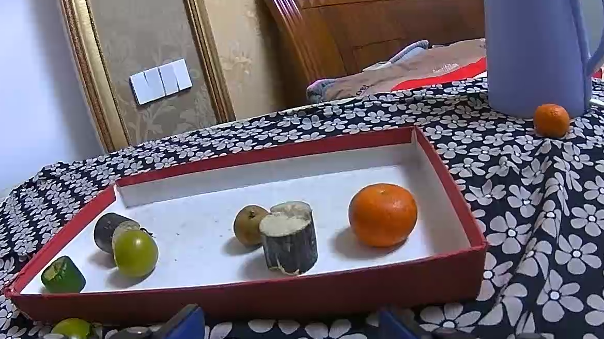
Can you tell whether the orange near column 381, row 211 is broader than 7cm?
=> No
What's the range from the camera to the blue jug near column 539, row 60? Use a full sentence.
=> The blue jug near column 539, row 60 is at a depth of 37.2cm.
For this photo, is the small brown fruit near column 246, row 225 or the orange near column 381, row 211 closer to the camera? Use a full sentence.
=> In this photo, of the small brown fruit near column 246, row 225 and the orange near column 381, row 211, the one closer to the camera is the orange.
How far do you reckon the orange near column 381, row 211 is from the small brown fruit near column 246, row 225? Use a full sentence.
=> The Euclidean distance from the orange near column 381, row 211 to the small brown fruit near column 246, row 225 measures 9.3cm.
